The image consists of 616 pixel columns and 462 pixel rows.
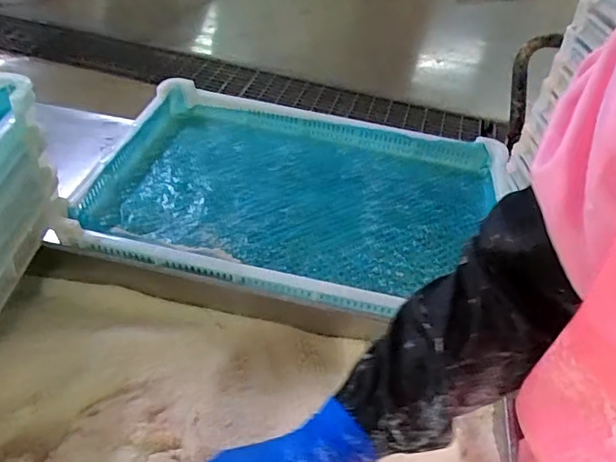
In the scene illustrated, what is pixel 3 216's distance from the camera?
0.548m

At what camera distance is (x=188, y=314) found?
24.77 inches

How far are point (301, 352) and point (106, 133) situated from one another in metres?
0.584

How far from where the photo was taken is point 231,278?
615mm

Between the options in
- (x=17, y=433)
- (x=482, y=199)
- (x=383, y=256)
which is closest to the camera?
(x=17, y=433)

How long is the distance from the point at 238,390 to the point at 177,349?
86 mm

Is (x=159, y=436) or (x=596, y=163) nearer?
(x=596, y=163)

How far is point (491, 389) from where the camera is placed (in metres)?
0.394

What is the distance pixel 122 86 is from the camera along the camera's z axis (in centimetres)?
268.7

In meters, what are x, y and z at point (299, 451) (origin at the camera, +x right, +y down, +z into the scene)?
(-0.006, 0.156, 0.367)

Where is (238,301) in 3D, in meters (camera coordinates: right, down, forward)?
(-0.085, 0.086, 0.628)

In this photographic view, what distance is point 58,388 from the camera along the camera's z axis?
0.541 meters

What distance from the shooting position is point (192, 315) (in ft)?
2.061

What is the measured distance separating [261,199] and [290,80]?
223.3cm

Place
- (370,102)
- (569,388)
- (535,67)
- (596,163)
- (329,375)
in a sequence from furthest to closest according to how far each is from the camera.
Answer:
1. (370,102)
2. (535,67)
3. (329,375)
4. (569,388)
5. (596,163)

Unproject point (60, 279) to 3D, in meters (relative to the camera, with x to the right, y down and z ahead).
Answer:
(-0.316, 0.062, 0.659)

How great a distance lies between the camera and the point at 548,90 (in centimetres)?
108.4

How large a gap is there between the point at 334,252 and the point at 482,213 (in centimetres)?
24.8

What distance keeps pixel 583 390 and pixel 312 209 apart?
1.629 feet

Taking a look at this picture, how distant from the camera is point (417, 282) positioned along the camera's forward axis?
0.658 metres

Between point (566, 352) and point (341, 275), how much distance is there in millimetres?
391

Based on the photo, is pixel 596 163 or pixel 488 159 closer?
pixel 596 163

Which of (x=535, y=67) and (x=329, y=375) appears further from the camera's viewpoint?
(x=535, y=67)
